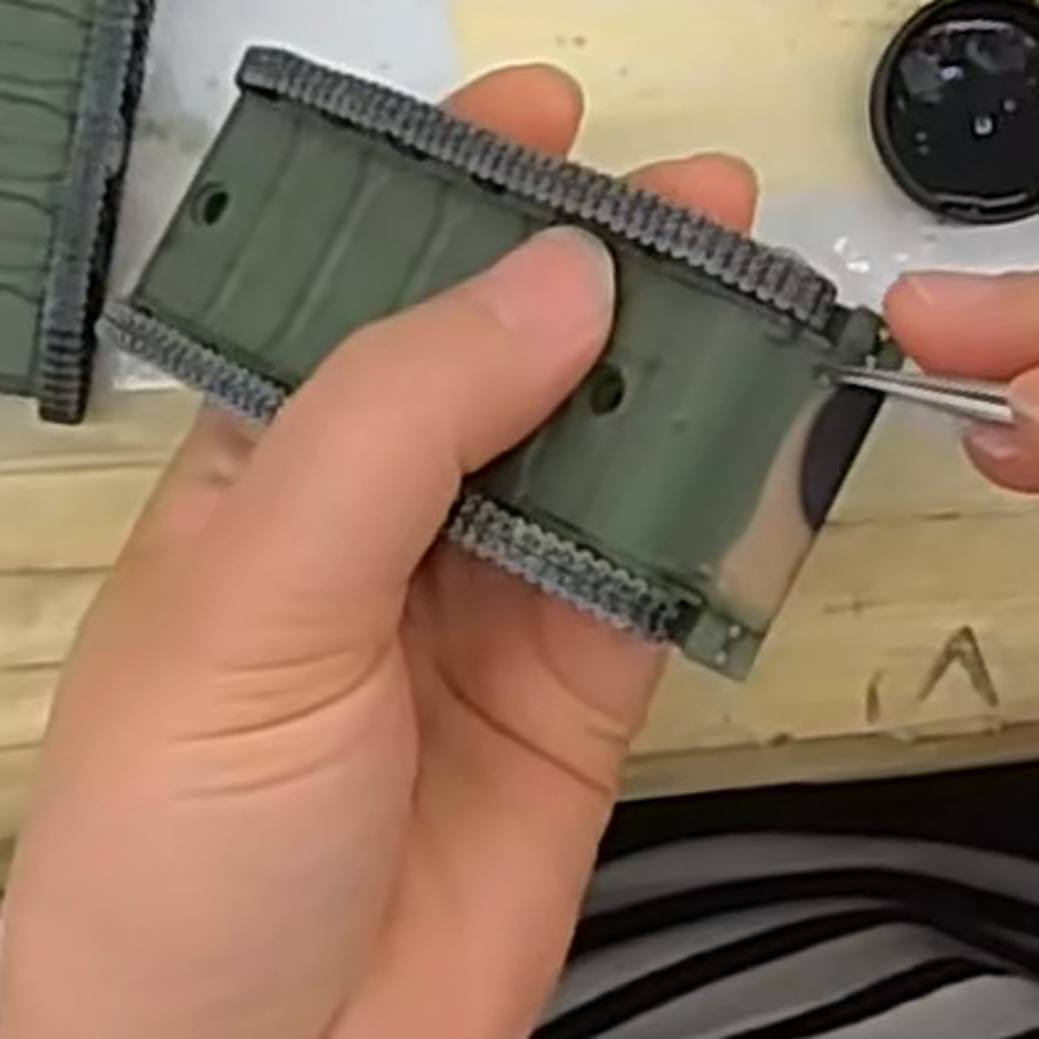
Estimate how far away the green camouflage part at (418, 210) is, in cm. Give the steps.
Edge pixels: (190, 188), (834, 509)
Real span ~ 8.5 cm
Apparent span = sqrt((834 - 190)**2 + (509 - 188)**2) = 720 px
Focal length ~ 1690 px
Distance from the camera = focal length * real span / apparent span = 1690 * 8.5 / 720 = 20.0 cm
